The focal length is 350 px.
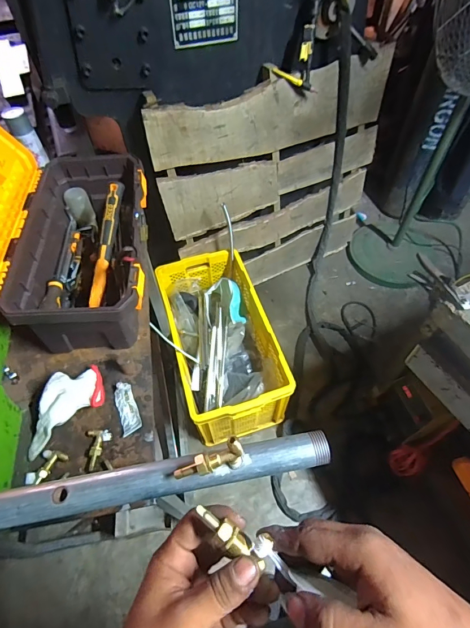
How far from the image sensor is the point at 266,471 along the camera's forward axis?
33.3 cm

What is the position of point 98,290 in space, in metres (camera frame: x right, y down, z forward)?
(-0.257, -0.044, 0.667)

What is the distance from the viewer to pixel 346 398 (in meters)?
1.367

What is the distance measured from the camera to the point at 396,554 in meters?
0.229

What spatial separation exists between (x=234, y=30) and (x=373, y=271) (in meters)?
1.242

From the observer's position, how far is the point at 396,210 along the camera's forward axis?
2.017 metres

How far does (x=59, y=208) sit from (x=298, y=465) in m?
0.733

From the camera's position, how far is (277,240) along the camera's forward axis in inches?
64.06

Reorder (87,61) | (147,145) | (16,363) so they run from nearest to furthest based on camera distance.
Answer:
1. (16,363)
2. (87,61)
3. (147,145)

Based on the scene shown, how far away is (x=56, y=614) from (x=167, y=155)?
143.5 centimetres

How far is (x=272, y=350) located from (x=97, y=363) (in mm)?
719

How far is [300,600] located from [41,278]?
646 mm

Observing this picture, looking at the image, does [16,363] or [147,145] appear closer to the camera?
[16,363]

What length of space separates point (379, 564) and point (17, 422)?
57.3 centimetres

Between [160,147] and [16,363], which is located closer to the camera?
[16,363]

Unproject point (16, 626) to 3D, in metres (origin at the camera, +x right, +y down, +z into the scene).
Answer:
(-0.618, 0.884, 1.002)

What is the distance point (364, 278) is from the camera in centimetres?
184.2

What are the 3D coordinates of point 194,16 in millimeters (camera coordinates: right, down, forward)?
(-112, -826, 983)

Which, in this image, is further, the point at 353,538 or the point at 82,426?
the point at 82,426

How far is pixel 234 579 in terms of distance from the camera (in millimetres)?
242

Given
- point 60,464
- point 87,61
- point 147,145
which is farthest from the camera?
point 147,145

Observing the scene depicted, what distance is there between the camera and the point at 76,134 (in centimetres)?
120.8

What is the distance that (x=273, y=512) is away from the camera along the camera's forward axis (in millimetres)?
1213
